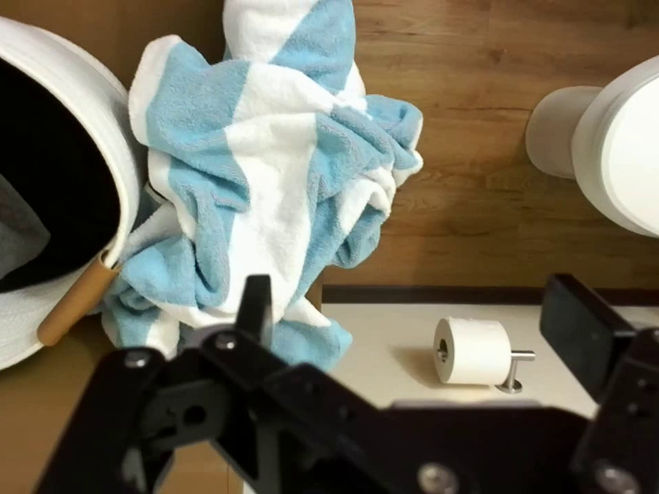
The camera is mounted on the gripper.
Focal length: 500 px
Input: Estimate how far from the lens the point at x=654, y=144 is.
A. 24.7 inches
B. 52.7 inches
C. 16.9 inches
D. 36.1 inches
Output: D
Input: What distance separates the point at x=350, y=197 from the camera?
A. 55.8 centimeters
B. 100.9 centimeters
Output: A
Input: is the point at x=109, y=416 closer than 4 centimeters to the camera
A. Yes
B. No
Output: B
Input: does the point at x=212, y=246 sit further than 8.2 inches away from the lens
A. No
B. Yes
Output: B
